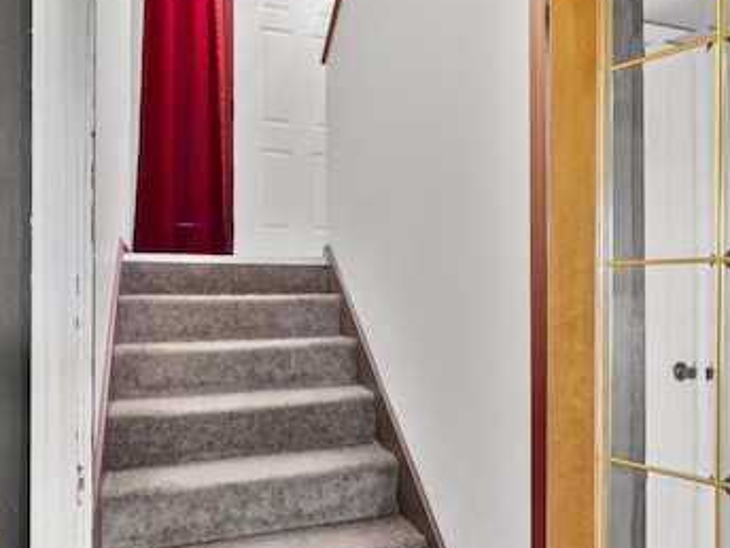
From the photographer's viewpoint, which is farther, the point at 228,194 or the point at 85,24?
the point at 228,194

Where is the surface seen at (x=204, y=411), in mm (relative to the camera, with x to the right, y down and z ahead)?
(-519, 453, 2256)

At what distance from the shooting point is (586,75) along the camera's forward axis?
125 centimetres

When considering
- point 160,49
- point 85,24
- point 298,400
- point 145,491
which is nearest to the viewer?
point 85,24

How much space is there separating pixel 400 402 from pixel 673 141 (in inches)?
54.6

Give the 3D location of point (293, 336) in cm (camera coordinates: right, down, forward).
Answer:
(-29, 26, 284)

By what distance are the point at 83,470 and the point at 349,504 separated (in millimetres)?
1337

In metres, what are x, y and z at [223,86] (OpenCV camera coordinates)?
(-0.82, -1.11, 4.10)

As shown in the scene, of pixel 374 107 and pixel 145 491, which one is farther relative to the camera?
pixel 374 107

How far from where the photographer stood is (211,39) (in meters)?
4.05

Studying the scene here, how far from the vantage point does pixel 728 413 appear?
1.06 m

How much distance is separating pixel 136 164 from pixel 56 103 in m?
3.16

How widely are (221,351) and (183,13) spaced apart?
92.6 inches

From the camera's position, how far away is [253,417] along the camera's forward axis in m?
2.30

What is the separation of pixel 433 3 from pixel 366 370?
1.31m

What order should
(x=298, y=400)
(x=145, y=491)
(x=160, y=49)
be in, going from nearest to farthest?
(x=145, y=491) < (x=298, y=400) < (x=160, y=49)

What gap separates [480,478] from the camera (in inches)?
68.8

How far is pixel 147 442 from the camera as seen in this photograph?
2.19 m

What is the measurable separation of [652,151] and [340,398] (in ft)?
5.01

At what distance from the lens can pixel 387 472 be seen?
220 centimetres

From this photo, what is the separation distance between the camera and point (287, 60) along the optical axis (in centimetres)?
438

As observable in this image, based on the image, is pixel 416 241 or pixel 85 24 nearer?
pixel 85 24

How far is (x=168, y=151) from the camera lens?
13.0ft
